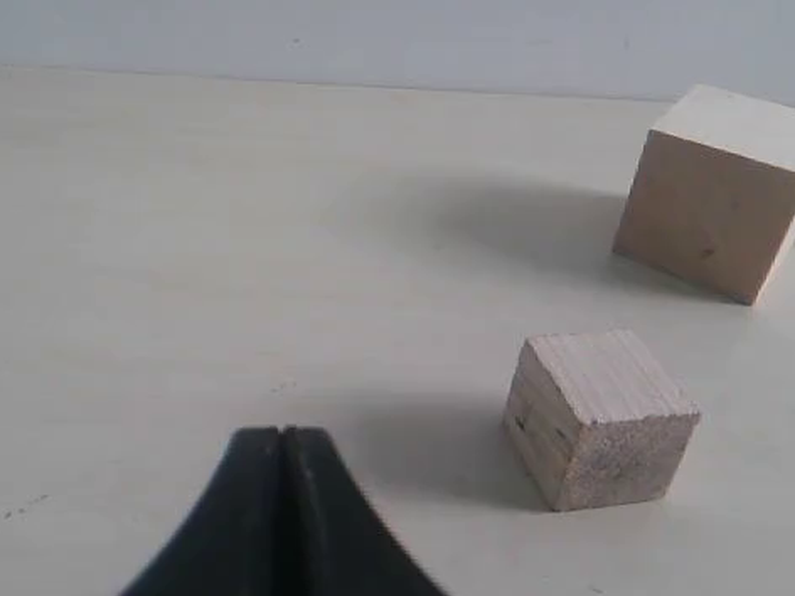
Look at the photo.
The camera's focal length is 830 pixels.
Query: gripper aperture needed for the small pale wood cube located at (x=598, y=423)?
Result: Best guess: 76 mm.
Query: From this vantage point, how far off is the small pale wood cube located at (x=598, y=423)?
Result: Around 300 mm.
